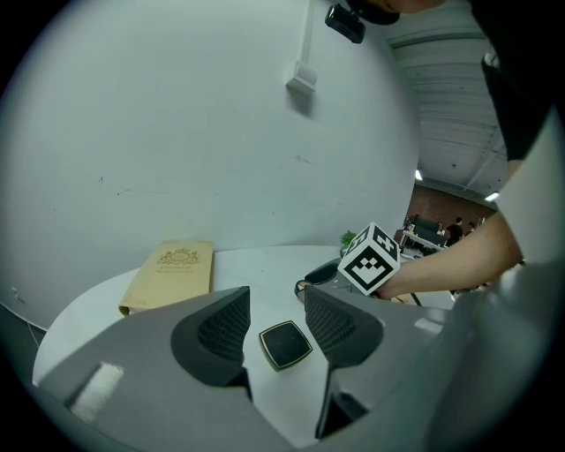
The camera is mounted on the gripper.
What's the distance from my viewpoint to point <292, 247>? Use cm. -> About 50.0 cm.
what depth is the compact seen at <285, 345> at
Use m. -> Depth: 0.158 m.
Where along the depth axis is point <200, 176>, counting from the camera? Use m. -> It's about 0.305 m away.
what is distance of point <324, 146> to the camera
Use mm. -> It's roughly 441 mm from the lens.
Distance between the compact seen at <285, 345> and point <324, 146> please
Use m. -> About 0.575 m apart.
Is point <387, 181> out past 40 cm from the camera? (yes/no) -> Yes
